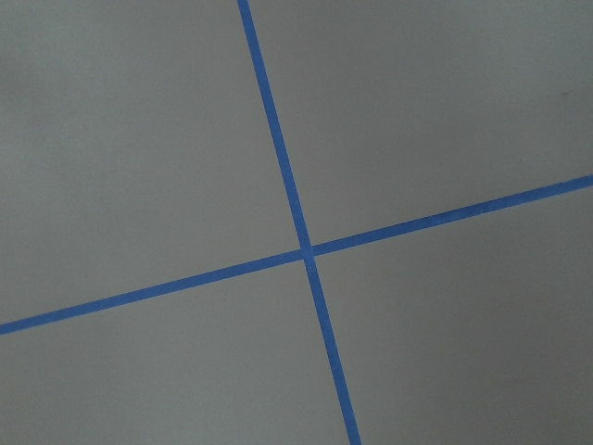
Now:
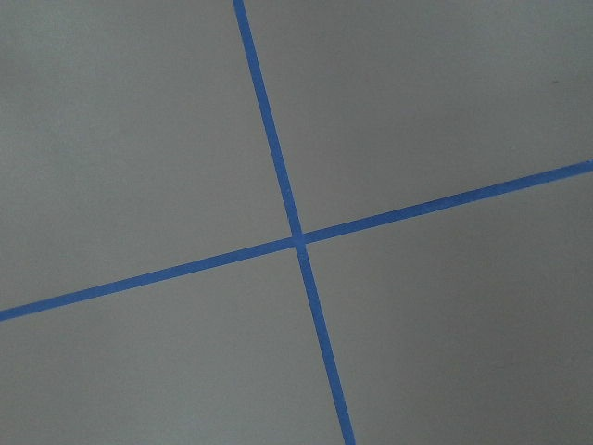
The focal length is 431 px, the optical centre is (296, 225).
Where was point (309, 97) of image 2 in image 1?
[318, 109]
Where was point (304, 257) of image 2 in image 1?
[312, 270]
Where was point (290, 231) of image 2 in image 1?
[298, 243]
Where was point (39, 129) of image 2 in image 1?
[46, 140]
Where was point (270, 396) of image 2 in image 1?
[277, 411]
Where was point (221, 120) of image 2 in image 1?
[229, 131]
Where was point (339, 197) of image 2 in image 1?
[348, 208]
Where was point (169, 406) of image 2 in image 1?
[175, 421]
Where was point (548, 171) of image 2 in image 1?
[560, 183]
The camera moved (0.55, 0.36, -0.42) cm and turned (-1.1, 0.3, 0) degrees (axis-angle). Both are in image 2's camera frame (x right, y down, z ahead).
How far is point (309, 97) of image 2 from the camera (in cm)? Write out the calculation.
In image 1: (318, 109)
Lens distortion: small
Corrected for the turn = (318, 109) rotated by (1.1, -0.3, 0) degrees = (316, 100)
Parallax in x = 316 − 309 = 7 px, too small to triangulate
Estimated depth ≈ 39.6 cm
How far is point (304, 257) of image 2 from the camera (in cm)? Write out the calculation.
In image 1: (312, 270)
Lens distortion: small
Corrected for the turn = (312, 270) rotated by (1.1, -0.3, 0) degrees = (310, 262)
Parallax in x = 310 − 304 = 6 px, too small to triangulate
Estimated depth ≈ 39.4 cm
